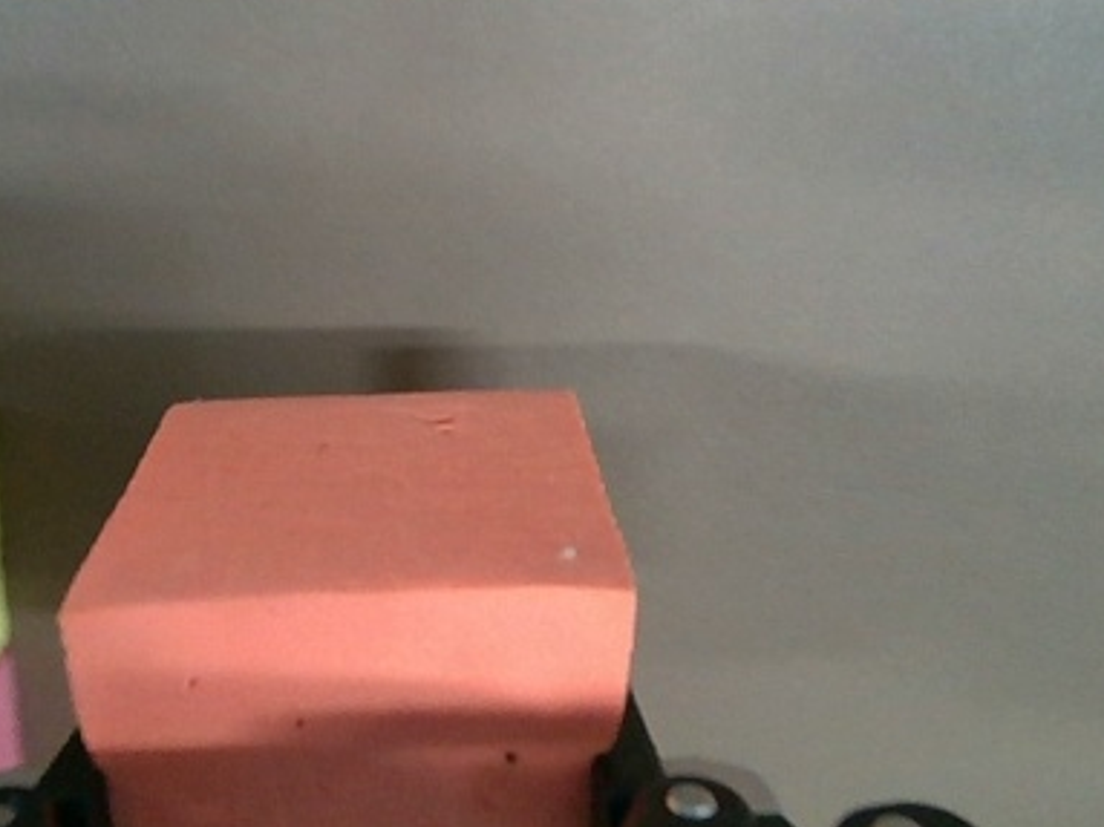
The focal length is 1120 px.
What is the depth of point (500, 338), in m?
0.21
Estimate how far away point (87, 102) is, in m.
0.20
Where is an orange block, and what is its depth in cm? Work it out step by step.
Pixel: (353, 612)
Endpoints: (73, 681), (626, 681)
Span in the image = 626 - 73 = 553 px
Real span ~ 5.8 cm
Depth = focal length * real span / span in the image = 1120 * 5.8 / 553 = 11.7 cm
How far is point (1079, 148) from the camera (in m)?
0.19
